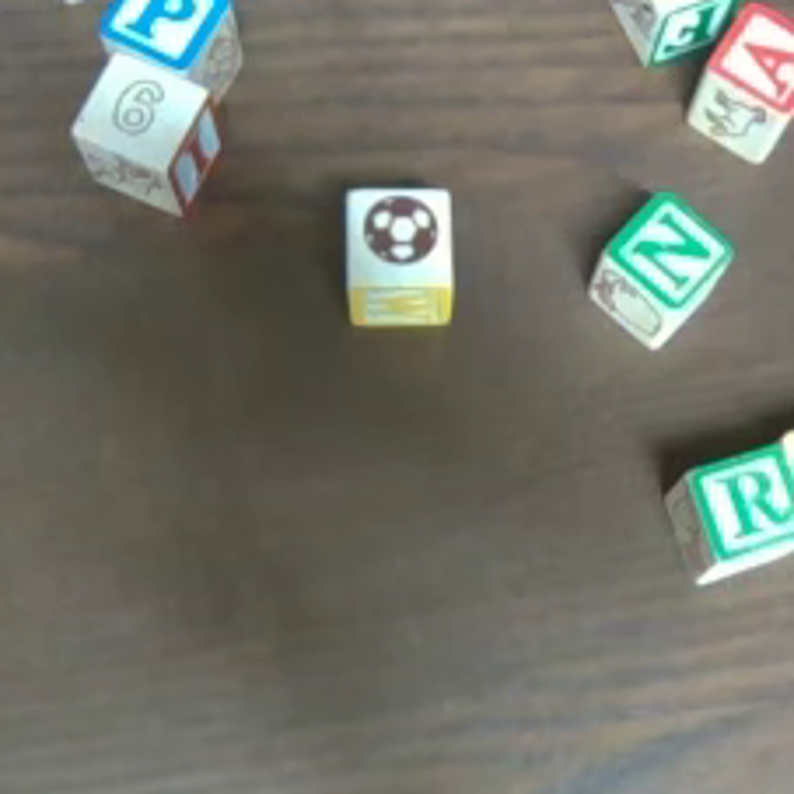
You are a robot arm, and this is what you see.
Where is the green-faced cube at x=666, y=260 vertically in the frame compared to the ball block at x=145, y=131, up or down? Down.
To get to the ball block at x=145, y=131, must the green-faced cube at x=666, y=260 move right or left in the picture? Left.
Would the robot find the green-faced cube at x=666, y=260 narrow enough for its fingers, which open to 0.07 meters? Yes.
